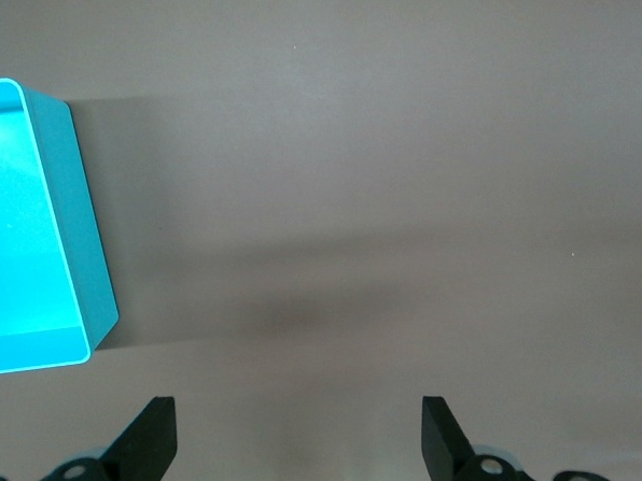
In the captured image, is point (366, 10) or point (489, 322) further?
point (489, 322)

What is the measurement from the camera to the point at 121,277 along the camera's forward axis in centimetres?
57.8

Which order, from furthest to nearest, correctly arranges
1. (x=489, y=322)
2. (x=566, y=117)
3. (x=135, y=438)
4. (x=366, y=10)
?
(x=489, y=322)
(x=566, y=117)
(x=366, y=10)
(x=135, y=438)

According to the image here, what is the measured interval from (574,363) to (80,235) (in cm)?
71.9

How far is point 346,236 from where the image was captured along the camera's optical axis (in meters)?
0.573

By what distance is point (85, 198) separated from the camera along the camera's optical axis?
53.8 cm

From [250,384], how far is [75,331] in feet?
0.830

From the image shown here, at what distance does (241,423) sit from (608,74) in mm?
707

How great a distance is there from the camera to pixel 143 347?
0.602m

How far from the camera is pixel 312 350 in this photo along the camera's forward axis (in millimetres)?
610

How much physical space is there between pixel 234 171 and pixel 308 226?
122 millimetres

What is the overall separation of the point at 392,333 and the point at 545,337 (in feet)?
0.763

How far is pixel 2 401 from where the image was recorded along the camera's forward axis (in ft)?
2.018

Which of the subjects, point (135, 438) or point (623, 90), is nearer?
point (135, 438)

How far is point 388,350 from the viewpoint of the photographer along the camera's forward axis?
61.3 cm

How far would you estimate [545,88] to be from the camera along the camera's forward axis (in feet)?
1.759

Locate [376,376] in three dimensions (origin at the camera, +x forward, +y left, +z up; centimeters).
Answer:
(62.3, -8.3, -20.4)

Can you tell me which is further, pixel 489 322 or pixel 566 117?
pixel 489 322

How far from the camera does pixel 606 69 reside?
533 mm

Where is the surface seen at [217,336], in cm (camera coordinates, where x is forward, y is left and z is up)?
(60.1, 15.0, -13.8)

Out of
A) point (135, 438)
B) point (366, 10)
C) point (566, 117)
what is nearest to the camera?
point (135, 438)

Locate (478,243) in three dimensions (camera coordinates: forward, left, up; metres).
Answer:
(0.580, -0.221, -0.005)

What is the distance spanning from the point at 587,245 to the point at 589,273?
4.3 centimetres
